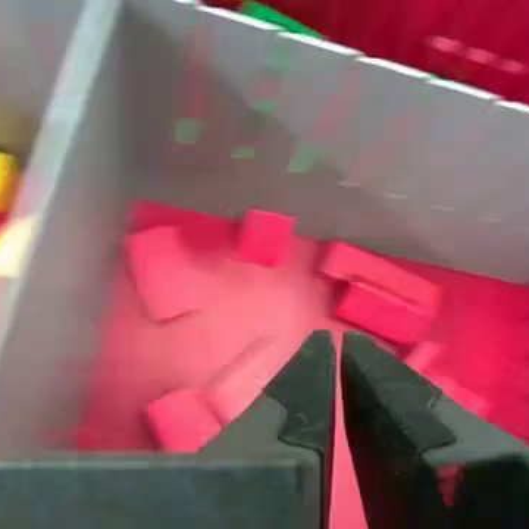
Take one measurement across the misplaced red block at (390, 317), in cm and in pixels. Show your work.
True size ≈ 6.7 cm
Endpoints: (343, 296), (423, 333)
Size in the image = √((423 - 343)² + (333 - 296)²) = 88 px
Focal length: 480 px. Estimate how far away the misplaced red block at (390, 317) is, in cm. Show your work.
Distance = focal length · true size / size in the image = 480 · 6.7 / 88 = 36.5 cm
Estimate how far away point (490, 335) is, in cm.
39.0
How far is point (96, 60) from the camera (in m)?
0.165
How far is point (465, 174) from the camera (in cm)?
25.7
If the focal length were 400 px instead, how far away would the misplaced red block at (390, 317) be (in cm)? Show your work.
Distance = focal length · true size / size in the image = 400 · 6.7 / 88 = 30.5 cm
